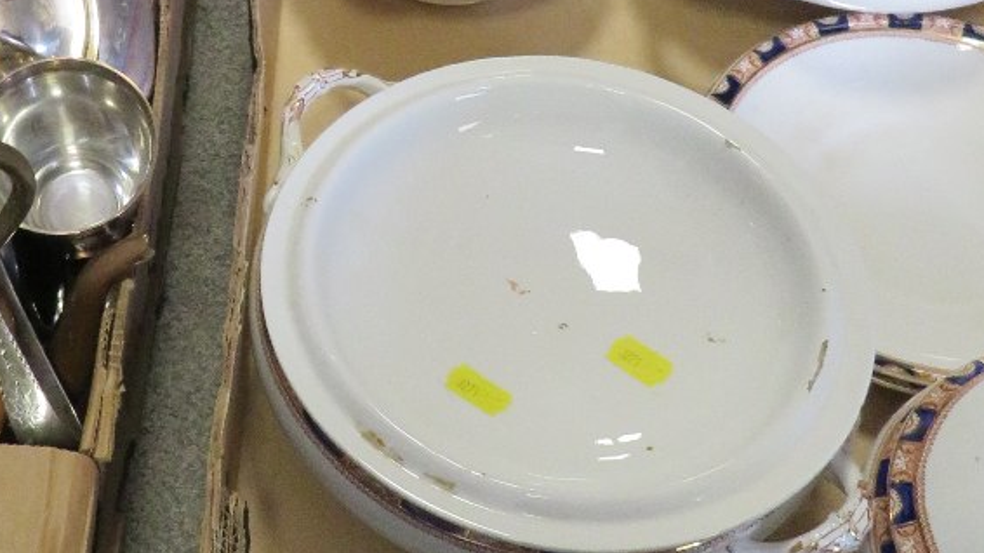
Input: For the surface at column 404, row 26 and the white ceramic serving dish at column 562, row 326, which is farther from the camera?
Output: The surface at column 404, row 26
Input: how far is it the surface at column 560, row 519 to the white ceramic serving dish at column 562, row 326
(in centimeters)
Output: 10.1 cm
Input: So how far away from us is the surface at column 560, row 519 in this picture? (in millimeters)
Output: 644 mm
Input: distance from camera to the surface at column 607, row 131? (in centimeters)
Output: 75.7 cm
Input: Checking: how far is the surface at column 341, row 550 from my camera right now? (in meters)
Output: 0.773 m
